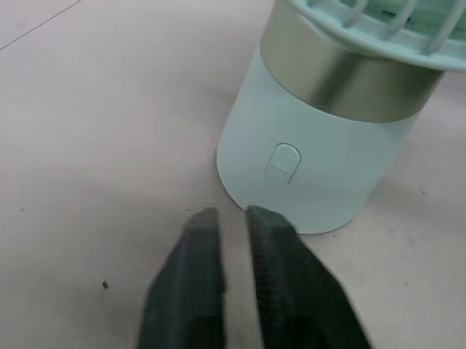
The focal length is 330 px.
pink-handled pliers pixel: pink-handled pliers not found
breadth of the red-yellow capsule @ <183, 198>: not visible
